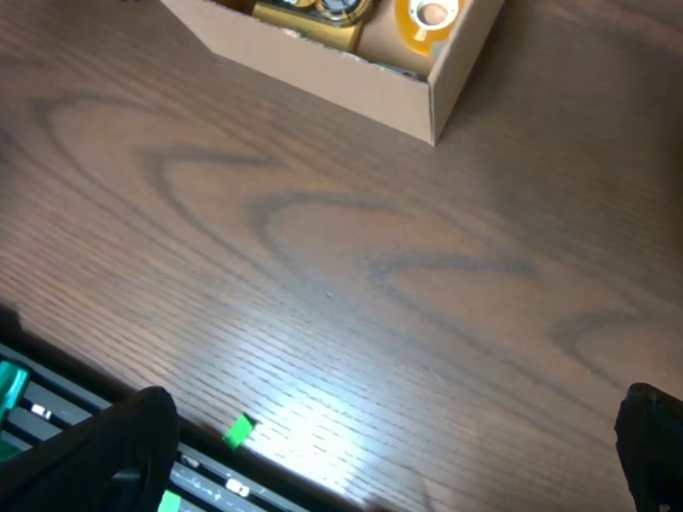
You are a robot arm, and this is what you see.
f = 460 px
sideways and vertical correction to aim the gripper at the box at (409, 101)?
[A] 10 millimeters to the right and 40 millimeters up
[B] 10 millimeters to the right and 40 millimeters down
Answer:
[A] 10 millimeters to the right and 40 millimeters up
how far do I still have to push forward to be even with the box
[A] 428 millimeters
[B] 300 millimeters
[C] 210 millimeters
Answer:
[C] 210 millimeters
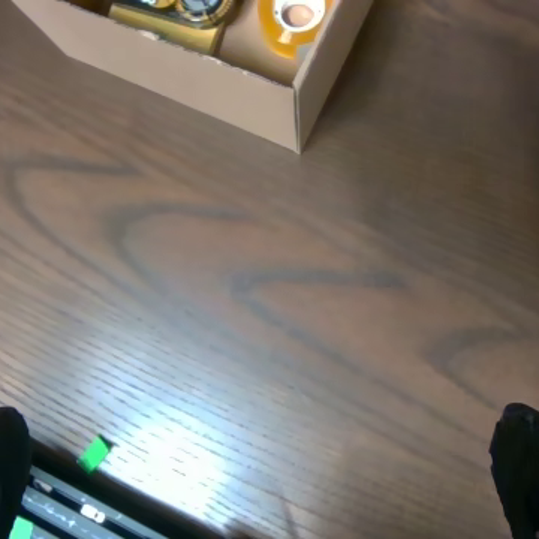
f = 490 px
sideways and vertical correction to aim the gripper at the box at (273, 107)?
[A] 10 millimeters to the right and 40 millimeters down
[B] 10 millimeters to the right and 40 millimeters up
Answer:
[B] 10 millimeters to the right and 40 millimeters up
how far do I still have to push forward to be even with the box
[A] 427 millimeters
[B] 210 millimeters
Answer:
[B] 210 millimeters
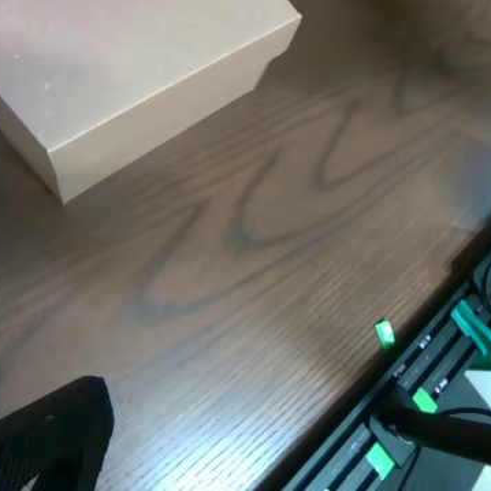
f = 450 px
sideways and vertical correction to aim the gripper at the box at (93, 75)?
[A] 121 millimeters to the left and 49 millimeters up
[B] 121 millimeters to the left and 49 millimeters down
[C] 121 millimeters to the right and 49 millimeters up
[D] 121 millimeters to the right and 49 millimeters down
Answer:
[A] 121 millimeters to the left and 49 millimeters up
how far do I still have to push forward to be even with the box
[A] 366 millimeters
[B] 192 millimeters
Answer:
[B] 192 millimeters
